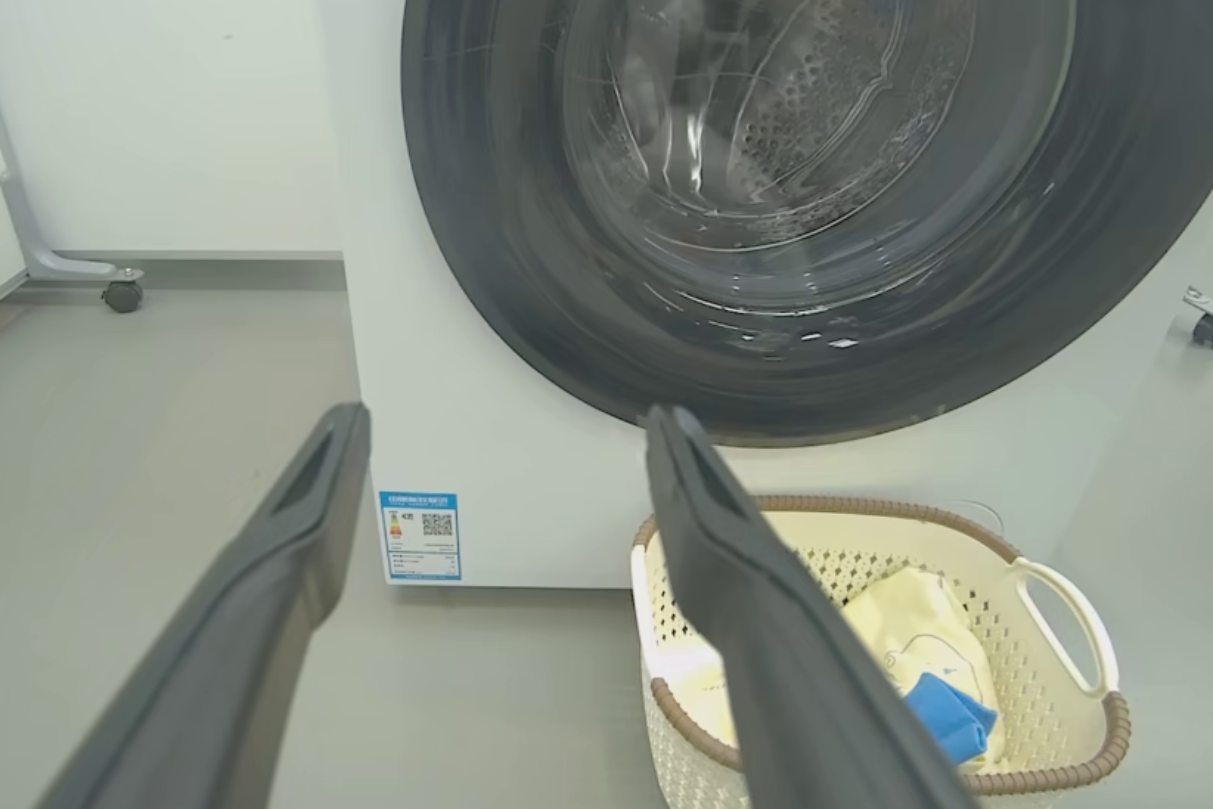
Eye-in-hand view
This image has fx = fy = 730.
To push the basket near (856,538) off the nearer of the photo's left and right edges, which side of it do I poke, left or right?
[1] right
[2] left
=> 2
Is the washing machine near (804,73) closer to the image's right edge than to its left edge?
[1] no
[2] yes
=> 2
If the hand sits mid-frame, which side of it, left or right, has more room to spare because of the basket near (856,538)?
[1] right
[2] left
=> 2
